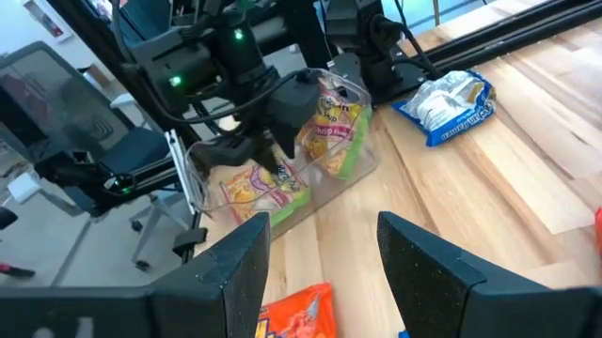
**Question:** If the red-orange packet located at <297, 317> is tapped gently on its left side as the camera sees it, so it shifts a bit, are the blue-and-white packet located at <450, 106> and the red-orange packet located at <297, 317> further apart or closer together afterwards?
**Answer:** Closer together.

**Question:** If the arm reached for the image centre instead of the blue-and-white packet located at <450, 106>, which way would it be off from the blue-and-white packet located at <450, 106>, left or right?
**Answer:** Left.

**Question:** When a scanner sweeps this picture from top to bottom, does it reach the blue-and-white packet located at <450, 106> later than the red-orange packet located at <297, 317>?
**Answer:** No.

